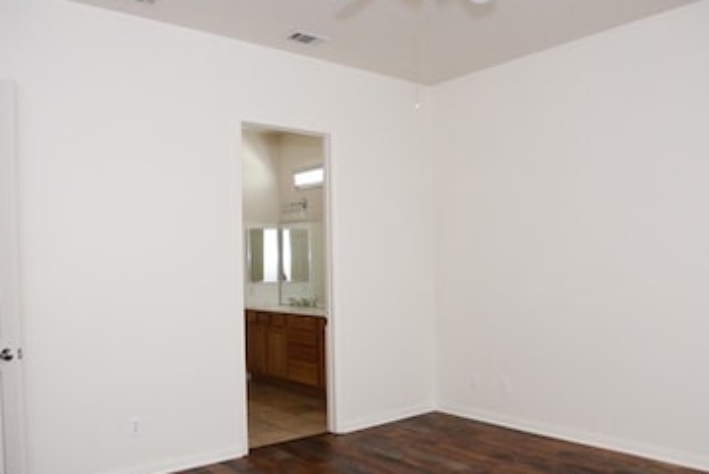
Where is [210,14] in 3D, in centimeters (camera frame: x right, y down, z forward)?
(-92, -142, 406)

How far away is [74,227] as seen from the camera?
3813 mm

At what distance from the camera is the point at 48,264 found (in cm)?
372

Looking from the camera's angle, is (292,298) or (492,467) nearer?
(492,467)

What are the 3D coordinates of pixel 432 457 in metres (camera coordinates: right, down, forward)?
(0.56, 1.55, 4.26)

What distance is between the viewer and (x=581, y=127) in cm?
458

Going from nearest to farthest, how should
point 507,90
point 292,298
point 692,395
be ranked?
point 692,395 < point 507,90 < point 292,298

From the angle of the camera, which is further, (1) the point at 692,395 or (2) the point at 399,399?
(2) the point at 399,399

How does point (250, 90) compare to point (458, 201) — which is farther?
point (458, 201)

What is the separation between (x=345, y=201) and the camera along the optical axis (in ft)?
16.8

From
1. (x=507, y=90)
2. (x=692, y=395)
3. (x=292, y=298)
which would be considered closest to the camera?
(x=692, y=395)

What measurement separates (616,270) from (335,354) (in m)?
2.22

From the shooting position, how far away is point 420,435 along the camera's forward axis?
4819mm

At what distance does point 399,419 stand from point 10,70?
3.85 m

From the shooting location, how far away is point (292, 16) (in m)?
4.10

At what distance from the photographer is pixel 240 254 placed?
4492mm

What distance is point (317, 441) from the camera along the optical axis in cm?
470

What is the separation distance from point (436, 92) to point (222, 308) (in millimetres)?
2820

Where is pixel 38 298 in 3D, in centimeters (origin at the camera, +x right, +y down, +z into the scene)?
(-186, 37, 367)

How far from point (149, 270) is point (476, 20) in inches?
107

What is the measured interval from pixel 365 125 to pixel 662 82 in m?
2.28

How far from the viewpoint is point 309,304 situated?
7115 mm

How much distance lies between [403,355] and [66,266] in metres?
2.87
